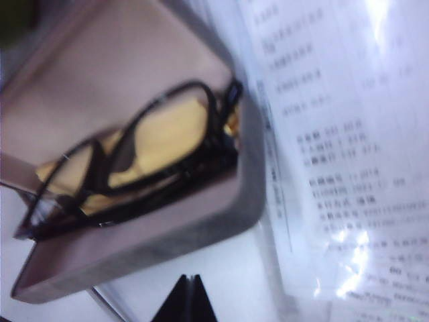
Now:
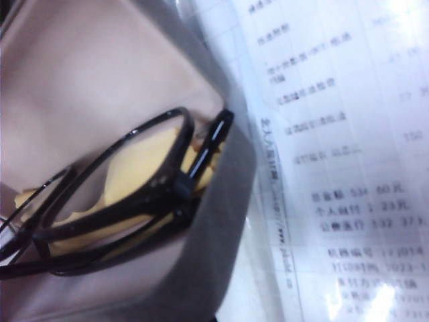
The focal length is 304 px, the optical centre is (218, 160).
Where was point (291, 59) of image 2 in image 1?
[281, 34]
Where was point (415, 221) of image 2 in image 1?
[372, 148]
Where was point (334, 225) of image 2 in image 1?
[313, 160]
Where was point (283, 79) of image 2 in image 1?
[274, 49]
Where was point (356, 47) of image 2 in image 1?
[327, 21]
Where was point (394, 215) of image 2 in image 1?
[357, 145]
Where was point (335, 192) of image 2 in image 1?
[314, 133]
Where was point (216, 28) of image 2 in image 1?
[222, 11]
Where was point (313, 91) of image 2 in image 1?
[296, 56]
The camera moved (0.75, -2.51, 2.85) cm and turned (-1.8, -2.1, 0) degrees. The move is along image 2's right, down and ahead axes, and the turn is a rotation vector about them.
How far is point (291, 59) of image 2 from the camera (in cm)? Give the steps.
Same point in image 1: (281, 34)
Lens distortion: small
Without the rotation = (281, 34) rotated by (1.8, 2.1, 0) degrees = (294, 22)
Parallax in y = 22 - 59 = -37 px
Pixels from centre = 22 - 160 = -138 px
Depth = (focal length × move down - pixels from centre × move ahead) / parallax = (304 × (-2.51) - (-138) × 2.85) / (-37) = (-763.04 - (-393.3)) / (-37) = -369.74 / (-37) = 10.0 cm
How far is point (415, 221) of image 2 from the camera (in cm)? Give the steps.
Same point in image 1: (372, 148)
Lens distortion: small
Without the rotation = (372, 148) rotated by (1.8, 2.1, 0) degrees = (387, 138)
Parallax in y = 138 - 221 = -83 px
Pixels from centre = 138 - 160 = -22 px
Depth = (focal length × move down - pixels from centre × move ahead) / parallax = (304 × (-2.51) - (-22) × 2.85) / (-83) = (-763.04 - (-62.7)) / (-83) = -700.34 / (-83) = 8.4 cm
